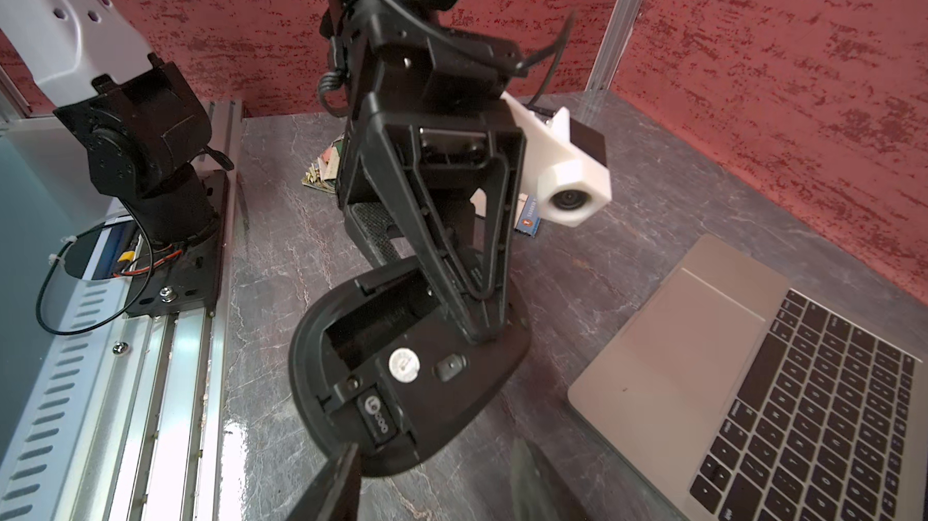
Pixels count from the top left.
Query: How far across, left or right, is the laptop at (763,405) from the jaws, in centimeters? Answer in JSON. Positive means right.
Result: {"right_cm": 26.6}
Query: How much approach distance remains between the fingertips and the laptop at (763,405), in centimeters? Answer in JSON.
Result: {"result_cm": 14.3}
